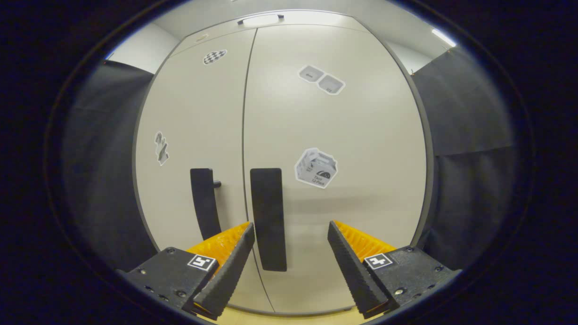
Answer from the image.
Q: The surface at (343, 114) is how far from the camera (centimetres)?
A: I'd estimate 16.4 centimetres.
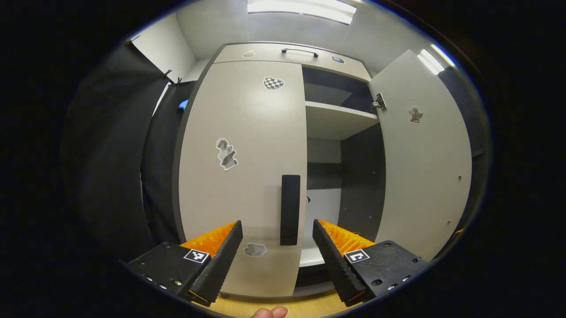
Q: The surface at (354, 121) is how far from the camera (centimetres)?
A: I'd estimate 34.7 centimetres.
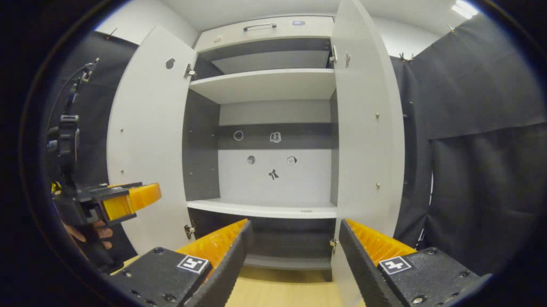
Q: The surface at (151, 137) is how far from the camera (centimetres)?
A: I'd estimate 38.6 centimetres.
